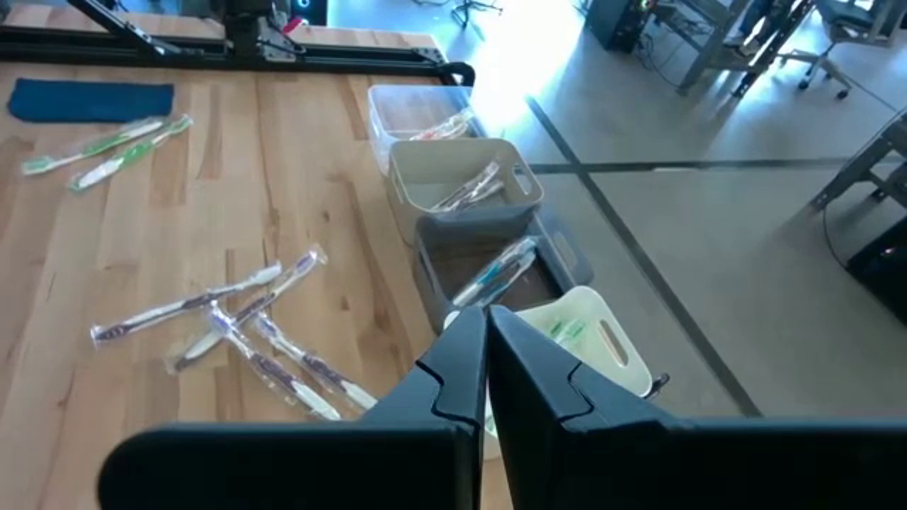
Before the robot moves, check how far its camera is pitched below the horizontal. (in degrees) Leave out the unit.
48
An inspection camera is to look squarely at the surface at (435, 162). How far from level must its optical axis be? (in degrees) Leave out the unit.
11
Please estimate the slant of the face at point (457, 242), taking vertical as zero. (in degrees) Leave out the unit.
1
